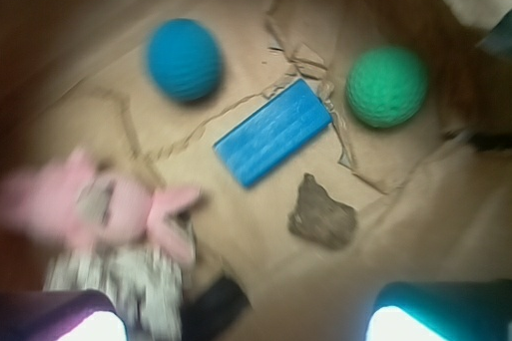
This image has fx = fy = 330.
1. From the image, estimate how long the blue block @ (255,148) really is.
6.2 centimetres
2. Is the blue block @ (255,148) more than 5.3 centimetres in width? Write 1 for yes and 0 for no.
0
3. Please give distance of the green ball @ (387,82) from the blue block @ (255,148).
7.4 centimetres
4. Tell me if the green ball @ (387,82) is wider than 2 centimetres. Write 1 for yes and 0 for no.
1
